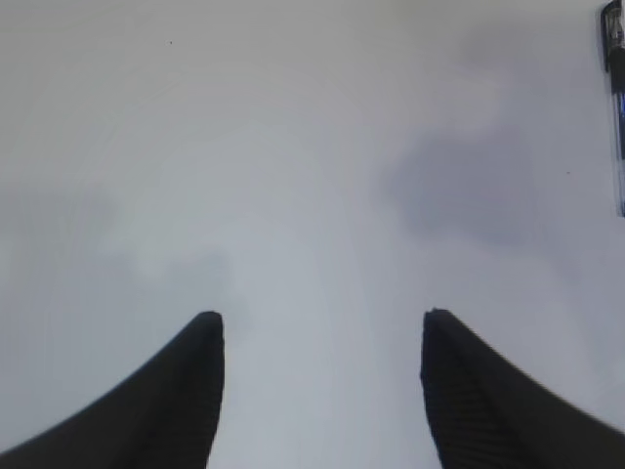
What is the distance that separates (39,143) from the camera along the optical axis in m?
0.366

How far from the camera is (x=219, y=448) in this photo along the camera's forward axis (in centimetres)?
30.7

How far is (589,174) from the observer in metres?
0.313

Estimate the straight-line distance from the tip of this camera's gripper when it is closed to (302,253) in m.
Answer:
0.205

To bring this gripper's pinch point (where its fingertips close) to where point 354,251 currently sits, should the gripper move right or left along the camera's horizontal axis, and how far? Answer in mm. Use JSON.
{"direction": "right", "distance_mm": 25}

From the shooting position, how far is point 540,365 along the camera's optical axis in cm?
29.3

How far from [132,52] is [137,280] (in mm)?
176

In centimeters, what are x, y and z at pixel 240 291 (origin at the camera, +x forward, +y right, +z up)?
(32.5, -4.9, -5.0)

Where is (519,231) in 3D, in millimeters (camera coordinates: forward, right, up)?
(311, 132, -8)

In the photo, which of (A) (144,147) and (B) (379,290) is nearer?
(B) (379,290)

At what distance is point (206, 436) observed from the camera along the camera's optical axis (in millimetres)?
105

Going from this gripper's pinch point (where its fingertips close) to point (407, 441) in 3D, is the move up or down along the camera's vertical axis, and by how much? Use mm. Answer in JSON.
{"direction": "down", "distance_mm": 104}

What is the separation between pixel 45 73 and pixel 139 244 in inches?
6.34

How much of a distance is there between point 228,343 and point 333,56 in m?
0.216

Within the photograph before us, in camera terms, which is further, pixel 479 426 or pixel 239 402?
pixel 239 402

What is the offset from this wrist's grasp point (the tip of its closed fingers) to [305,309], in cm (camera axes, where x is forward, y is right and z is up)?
(19.7, -0.8, -2.8)

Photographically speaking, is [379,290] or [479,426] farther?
[379,290]

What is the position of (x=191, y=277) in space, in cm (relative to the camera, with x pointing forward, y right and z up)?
(33.1, -8.4, -4.1)

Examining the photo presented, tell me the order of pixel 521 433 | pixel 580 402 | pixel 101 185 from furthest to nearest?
pixel 101 185 > pixel 580 402 > pixel 521 433

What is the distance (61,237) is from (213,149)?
4.99 inches

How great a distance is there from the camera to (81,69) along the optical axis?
37.4 centimetres

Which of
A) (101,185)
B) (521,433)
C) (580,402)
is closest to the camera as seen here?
(521,433)

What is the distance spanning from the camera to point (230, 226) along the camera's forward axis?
0.335m

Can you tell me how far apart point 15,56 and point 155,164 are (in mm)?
155

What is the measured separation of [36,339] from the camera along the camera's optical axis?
33.6 cm

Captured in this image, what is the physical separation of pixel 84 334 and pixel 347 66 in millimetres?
263

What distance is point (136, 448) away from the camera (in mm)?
67
